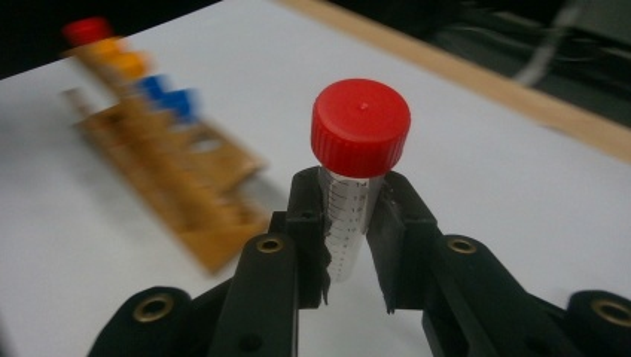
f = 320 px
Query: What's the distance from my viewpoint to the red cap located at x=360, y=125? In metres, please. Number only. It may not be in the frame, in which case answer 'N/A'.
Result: 0.060
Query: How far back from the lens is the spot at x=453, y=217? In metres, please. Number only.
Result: 0.294
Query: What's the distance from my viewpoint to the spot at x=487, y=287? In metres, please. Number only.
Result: 0.057
